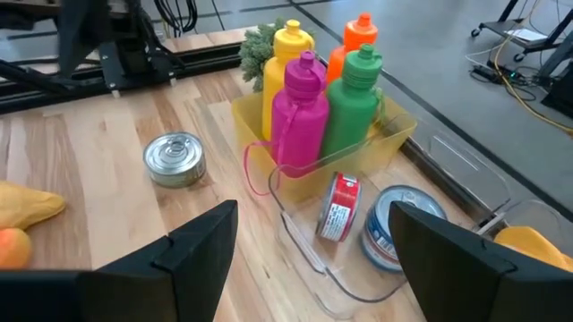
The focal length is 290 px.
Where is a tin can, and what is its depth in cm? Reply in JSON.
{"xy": [174, 153], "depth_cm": 42.3}
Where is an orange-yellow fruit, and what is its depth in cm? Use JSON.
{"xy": [14, 240], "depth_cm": 31.2}
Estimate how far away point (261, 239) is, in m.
0.38
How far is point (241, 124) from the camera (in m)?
0.45
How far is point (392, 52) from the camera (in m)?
2.64
